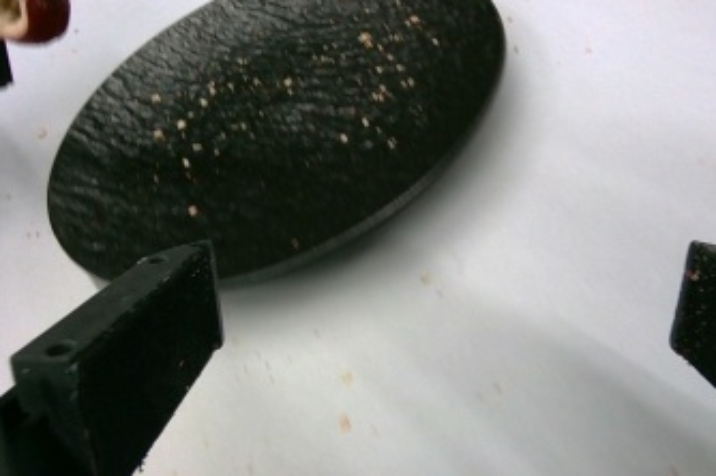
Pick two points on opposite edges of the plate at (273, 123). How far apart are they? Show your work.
Actual size ~ 19.9 cm
Edges: (58, 241), (494, 6)
Size in the image = sqrt((494 - 58)**2 + (241 - 6)**2) = 495 px
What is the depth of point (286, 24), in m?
0.254
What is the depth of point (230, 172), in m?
0.197
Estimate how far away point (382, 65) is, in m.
0.213
